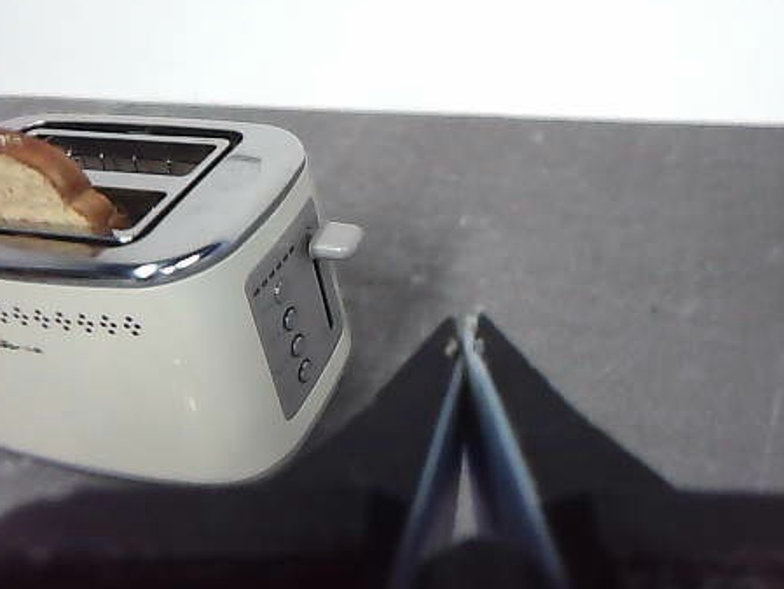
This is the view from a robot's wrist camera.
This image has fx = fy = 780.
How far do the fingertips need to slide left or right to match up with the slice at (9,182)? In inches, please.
About 9 in to the left, I think.
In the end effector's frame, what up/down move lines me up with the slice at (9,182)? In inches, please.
The gripper should go 3 in down.
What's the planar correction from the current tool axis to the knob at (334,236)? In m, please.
Move 0.08 m to the left and 0.12 m down.
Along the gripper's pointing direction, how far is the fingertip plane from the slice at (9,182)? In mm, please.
Approximately 270 mm.
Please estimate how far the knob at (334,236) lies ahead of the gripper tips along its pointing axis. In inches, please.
About 12 in, forward only.
